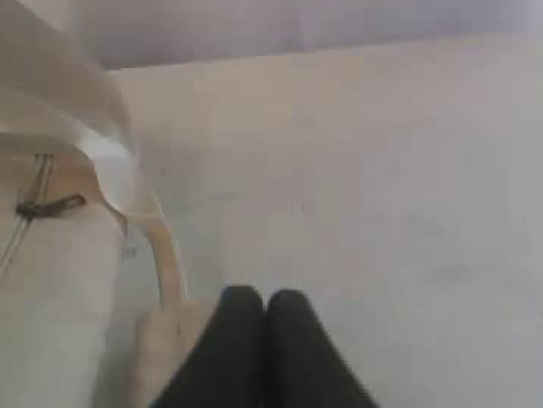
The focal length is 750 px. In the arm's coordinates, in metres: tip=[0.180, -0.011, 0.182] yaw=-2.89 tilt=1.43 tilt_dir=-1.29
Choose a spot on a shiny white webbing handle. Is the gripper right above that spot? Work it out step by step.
Shiny white webbing handle: pixel (32, 103)
Where the gripper would land: below the image
Offset right in the image: about -0.130 m
Offset up in the image: about 0.263 m
Image right, in the arm's axes = (cos(yaw), sin(yaw)) = (cos(-2.89), sin(-2.89)) = (-0.969, -0.249)
Image up, in the arm's axes = (-sin(yaw), cos(yaw)) = (0.249, -0.969)
Move = offset right * image right + offset up * image up = -0.130 * (-0.969, -0.249) + 0.263 * (0.249, -0.969) = (0.191, -0.222) m
Target = tip + move = (0.180, -0.011) + (0.191, -0.222) = (0.371, -0.233) m
Distance to move = sqrt(0.191^2 + (-0.222)^2) = 0.293 m
Lined up (within 0.02 m)? 0.293 >= 0.02, so no
